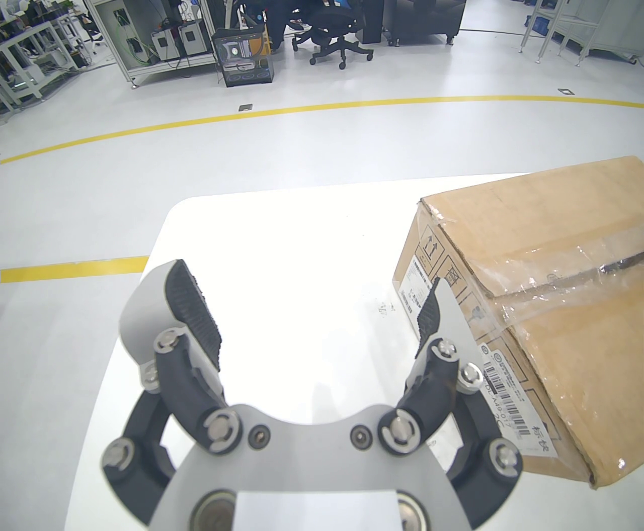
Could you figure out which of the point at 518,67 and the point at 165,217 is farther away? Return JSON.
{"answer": "point at 518,67"}
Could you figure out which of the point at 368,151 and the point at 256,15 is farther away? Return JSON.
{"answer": "point at 256,15"}
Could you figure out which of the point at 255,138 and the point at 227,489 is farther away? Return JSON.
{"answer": "point at 255,138"}
